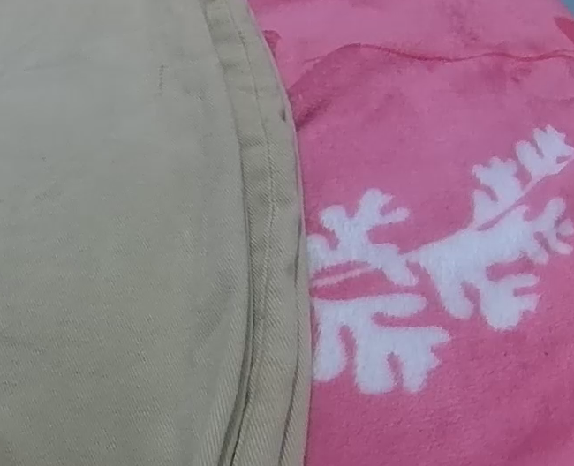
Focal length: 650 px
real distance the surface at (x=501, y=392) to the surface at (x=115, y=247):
12 centimeters.
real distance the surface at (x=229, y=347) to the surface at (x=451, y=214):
10 centimeters.
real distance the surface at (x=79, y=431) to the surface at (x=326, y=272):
9 centimeters.
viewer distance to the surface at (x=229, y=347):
16 centimeters.
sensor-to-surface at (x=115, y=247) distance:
19 centimeters.
